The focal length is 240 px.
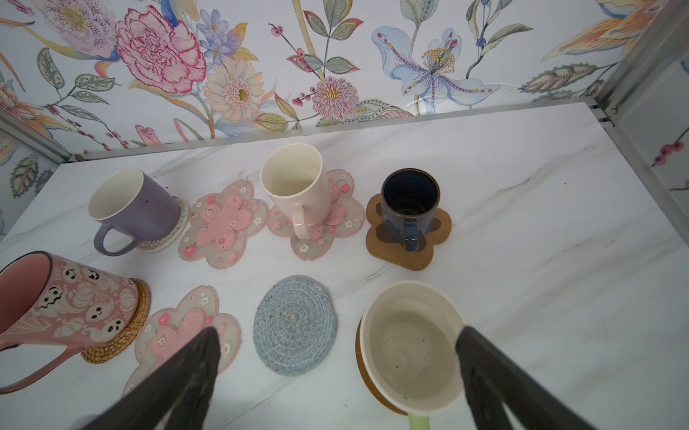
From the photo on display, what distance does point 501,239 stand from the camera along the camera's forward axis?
310 millimetres

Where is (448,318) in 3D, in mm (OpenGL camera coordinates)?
(95, -90, -202)

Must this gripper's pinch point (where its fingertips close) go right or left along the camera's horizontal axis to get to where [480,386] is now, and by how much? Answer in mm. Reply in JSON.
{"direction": "right", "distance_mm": 50}

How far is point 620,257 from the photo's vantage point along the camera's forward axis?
276 mm

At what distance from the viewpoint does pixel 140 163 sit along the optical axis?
53.3cm

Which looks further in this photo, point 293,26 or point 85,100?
point 85,100

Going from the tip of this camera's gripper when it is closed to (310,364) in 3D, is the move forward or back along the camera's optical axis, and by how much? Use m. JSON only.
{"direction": "forward", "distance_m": 0.183}

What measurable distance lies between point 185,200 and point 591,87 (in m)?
0.74

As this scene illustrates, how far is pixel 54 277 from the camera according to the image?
0.866 ft

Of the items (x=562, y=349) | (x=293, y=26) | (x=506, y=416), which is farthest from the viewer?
(x=293, y=26)

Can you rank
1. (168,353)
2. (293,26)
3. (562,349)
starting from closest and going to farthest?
(562,349) < (168,353) < (293,26)

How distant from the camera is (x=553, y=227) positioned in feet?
1.00

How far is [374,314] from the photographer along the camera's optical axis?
210 mm

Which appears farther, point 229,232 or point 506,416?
point 229,232

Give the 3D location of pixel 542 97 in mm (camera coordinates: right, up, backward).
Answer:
(374, 178, -432)

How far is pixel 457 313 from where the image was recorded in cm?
18.3

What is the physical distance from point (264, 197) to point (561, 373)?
42.3cm

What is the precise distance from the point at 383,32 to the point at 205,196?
1.313ft

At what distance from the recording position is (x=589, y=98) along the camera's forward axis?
41.5 cm

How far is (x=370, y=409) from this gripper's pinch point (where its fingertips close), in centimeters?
22.3

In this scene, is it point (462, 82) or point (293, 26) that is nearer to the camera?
point (293, 26)

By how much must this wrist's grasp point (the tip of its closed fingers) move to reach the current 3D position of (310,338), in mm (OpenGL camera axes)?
(-29, -102, -196)

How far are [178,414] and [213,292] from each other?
30.4cm

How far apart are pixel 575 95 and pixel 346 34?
417mm

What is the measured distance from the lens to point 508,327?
264 millimetres

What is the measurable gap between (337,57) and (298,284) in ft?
1.15

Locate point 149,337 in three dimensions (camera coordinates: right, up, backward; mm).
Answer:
(-257, -175, -333)
